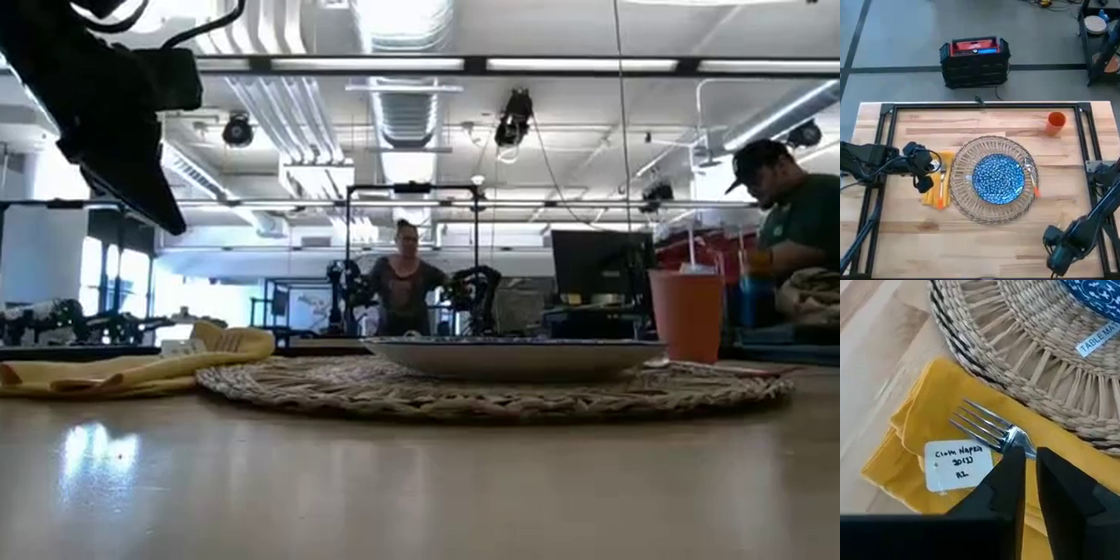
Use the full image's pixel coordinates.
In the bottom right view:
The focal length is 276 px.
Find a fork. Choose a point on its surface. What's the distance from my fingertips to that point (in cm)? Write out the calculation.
Where the fingertips would meet: pixel (1031, 457), depth ≈ 11.0 cm
Fork: pixel (988, 432), depth ≈ 20.6 cm
Ahead = object depth − fingertip depth = 20.6 − 11.0 = 9.6 cm
Right of the fingertips ≈ -2.4 cm
Down from the fingertips ≈ -0.2 cm
Distance = √(ahead² + right² + down²) = √(9.6² + (-2.4)² + (-0.2)²) = 9.9 cm
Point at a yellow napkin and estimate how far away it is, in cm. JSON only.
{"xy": [921, 420], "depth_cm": 19.4}
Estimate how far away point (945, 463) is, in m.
0.193
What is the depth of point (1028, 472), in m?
0.206
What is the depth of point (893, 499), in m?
0.212
